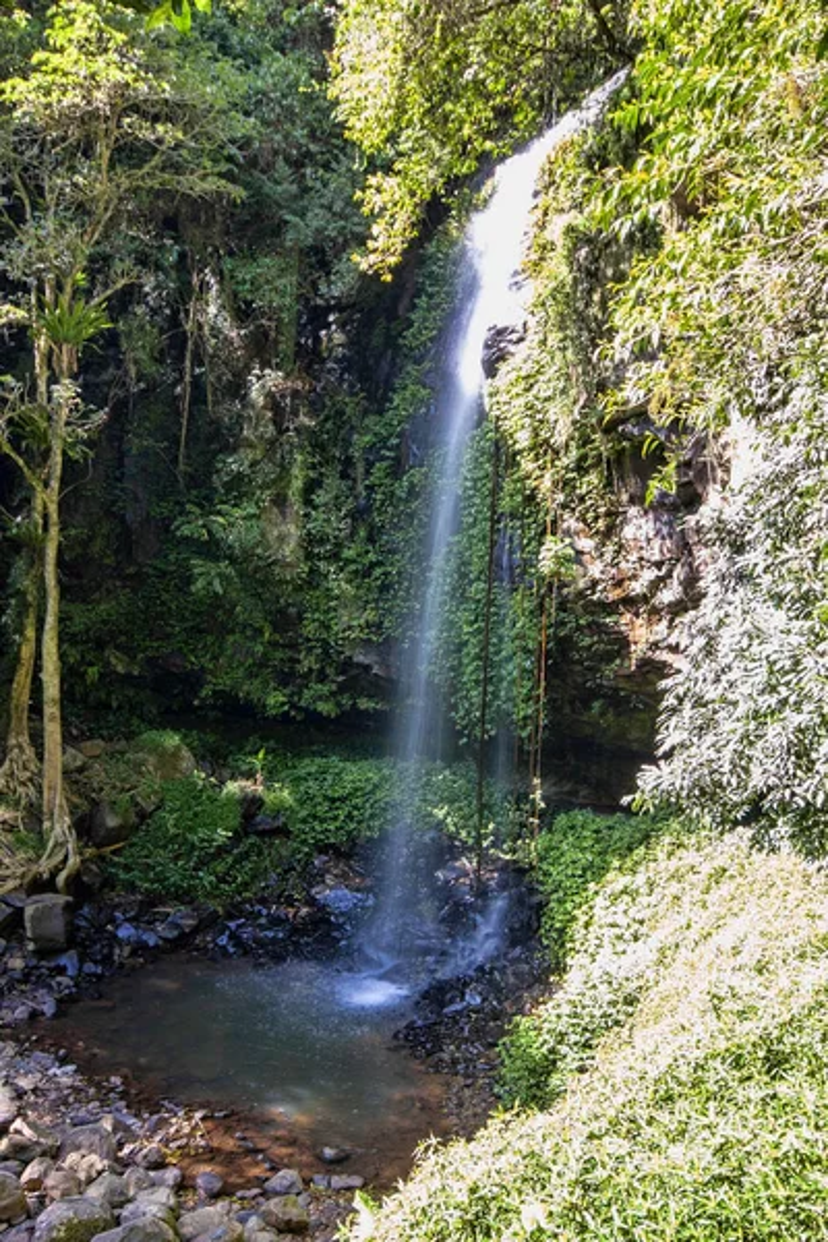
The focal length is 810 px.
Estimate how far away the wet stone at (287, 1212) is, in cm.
407.4
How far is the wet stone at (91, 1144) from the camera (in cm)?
448.6
